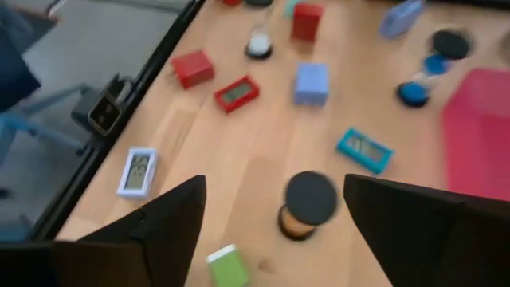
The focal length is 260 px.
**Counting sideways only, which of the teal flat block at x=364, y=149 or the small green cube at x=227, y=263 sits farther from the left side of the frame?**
the teal flat block

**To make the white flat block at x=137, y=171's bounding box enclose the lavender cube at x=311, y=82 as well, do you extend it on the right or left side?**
right

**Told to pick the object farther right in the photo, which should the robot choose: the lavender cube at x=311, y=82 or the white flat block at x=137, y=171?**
the lavender cube

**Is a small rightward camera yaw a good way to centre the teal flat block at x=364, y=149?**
yes

